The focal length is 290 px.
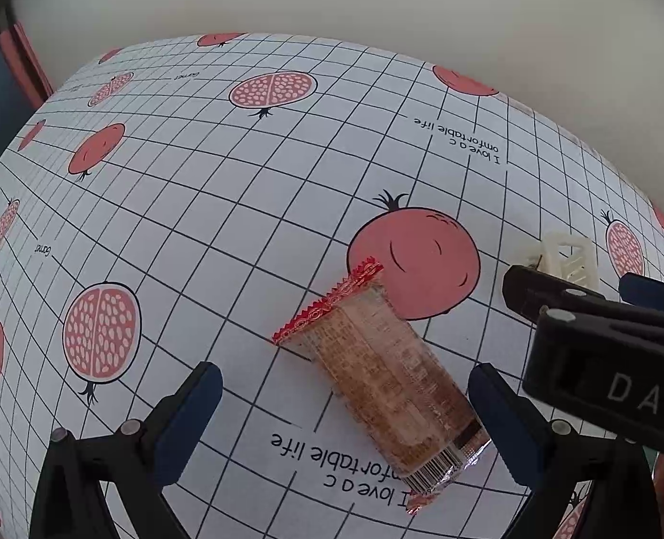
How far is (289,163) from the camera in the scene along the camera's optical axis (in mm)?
170

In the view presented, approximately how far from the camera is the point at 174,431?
0.068m

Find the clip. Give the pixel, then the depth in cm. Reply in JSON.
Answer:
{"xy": [572, 257], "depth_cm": 11.8}

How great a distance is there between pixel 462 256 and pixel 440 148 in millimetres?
82

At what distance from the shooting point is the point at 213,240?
0.149 m

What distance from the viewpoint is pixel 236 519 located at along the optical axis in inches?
3.69

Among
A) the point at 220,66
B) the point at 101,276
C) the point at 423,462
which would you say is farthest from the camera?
the point at 220,66

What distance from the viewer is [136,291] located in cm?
13.8

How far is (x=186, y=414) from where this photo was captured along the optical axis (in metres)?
0.077

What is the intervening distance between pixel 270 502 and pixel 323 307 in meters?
0.094

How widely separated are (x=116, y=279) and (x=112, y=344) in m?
0.039

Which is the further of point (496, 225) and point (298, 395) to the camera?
point (496, 225)

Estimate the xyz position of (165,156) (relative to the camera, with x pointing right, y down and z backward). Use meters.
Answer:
(-0.122, -0.084, -0.178)

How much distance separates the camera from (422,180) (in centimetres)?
16.6

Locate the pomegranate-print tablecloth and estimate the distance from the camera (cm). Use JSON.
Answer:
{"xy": [202, 202], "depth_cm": 16.0}

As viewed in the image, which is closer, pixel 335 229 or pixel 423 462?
pixel 423 462

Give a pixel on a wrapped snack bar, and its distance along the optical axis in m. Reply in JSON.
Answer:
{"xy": [383, 379], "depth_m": 0.099}

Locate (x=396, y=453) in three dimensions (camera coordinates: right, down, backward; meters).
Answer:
(0.023, 0.066, -0.089)

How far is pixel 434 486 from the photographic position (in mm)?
82

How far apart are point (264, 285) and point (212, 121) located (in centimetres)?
14.4
